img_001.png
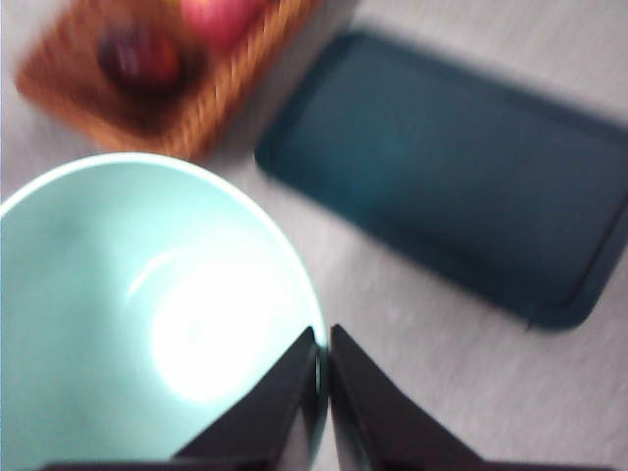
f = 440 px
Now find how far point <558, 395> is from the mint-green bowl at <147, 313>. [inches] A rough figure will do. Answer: 10 inches.
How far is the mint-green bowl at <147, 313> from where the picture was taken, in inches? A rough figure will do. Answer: 7 inches.
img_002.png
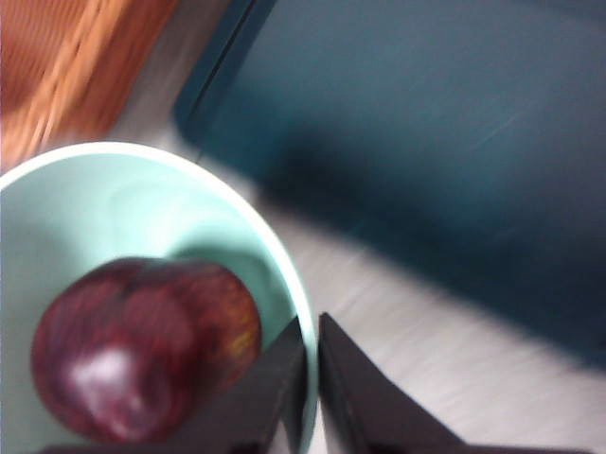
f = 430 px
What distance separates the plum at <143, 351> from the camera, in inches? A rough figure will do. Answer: 4 inches.
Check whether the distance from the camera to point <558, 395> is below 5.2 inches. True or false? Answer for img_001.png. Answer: False.
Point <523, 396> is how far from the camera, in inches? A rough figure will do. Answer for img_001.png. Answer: 11 inches.
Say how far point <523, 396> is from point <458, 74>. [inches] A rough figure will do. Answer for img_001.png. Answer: 10 inches.
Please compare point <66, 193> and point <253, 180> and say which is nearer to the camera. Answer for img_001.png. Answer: Point <66, 193>.
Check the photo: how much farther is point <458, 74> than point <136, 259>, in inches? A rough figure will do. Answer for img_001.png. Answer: 7 inches.
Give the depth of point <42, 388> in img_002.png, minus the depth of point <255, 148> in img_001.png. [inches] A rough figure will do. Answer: -10 inches.
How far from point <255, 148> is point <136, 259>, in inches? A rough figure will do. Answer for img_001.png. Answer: 8 inches.
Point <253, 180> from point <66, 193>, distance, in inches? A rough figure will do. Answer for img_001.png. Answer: 9 inches.
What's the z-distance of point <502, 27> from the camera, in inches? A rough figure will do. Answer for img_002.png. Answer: 8 inches.
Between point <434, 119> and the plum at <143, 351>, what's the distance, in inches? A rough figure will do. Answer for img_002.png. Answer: 7 inches.
